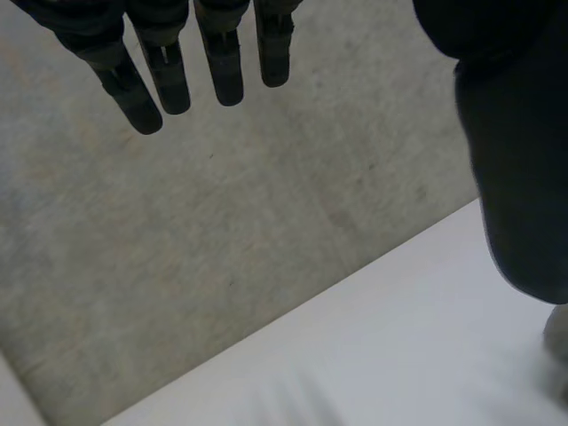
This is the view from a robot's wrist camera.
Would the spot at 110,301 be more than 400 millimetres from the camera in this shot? Yes
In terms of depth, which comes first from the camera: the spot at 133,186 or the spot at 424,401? The spot at 424,401
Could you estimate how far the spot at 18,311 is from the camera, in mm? 553 millimetres
